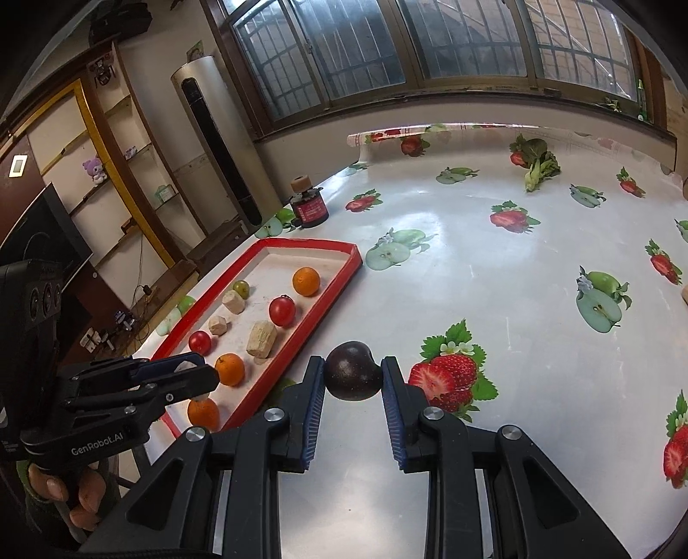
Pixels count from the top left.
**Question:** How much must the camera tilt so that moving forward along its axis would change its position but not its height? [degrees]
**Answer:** 38

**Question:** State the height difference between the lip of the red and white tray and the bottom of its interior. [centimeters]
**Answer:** 2.7

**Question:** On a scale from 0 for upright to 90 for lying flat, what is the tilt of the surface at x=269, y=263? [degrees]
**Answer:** 87

